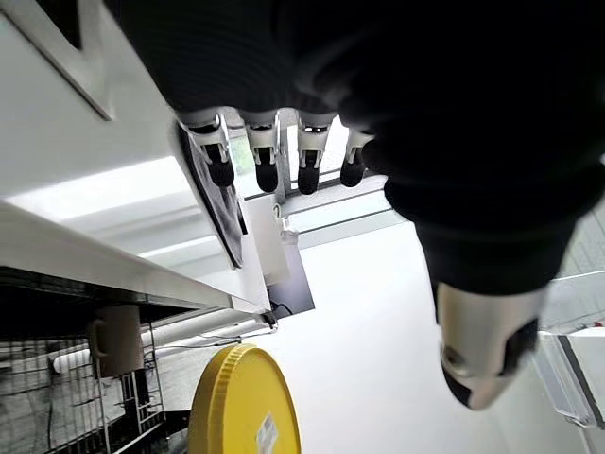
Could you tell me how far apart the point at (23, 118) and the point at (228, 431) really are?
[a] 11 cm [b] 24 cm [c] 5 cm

[b] 24 cm

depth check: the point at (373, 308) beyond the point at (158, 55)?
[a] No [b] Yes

[b] Yes

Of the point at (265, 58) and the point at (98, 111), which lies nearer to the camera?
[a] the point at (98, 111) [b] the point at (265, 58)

[b] the point at (265, 58)

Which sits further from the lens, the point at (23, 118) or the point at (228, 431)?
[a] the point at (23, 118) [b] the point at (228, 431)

[b] the point at (228, 431)

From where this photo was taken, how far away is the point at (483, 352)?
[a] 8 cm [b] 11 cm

[a] 8 cm

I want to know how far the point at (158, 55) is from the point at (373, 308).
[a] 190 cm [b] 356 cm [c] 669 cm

[a] 190 cm

